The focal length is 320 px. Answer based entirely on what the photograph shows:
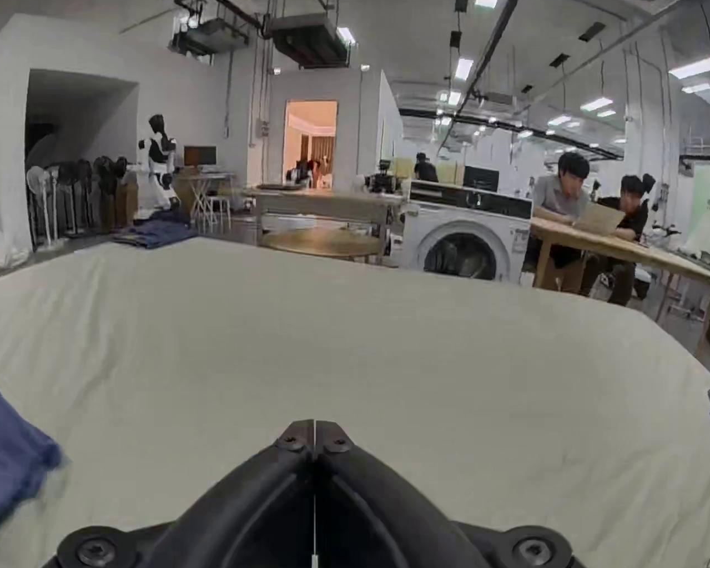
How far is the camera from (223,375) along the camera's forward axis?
37.8 cm

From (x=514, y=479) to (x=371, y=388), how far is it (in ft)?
0.697

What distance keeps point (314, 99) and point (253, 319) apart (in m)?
6.360

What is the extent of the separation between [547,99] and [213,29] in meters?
7.856

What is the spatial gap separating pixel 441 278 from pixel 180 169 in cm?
501.5

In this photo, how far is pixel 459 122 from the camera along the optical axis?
698.4cm

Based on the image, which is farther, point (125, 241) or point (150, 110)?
point (150, 110)

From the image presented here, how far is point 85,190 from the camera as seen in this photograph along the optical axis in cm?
338.9

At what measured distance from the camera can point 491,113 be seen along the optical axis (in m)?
6.856

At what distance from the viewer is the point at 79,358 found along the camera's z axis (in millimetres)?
331

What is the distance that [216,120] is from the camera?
5262 mm

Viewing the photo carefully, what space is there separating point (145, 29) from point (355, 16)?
179.76 inches

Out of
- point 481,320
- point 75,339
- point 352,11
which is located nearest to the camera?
point 75,339

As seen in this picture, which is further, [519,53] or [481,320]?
[519,53]

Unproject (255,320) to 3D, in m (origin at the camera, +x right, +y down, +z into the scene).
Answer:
(-0.177, 0.066, 0.541)

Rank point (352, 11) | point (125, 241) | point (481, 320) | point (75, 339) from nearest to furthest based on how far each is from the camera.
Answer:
point (75, 339) < point (481, 320) < point (125, 241) < point (352, 11)

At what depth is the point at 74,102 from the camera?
3.245 m

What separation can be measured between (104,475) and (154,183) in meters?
3.866

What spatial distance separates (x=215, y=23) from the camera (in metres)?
3.673

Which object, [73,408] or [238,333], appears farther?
[238,333]

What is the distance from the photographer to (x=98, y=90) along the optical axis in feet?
10.291

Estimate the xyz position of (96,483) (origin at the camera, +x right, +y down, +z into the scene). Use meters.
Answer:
(-0.229, 0.187, 0.182)

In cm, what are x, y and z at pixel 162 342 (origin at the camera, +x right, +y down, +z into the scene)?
(-29.5, 9.2, 42.1)
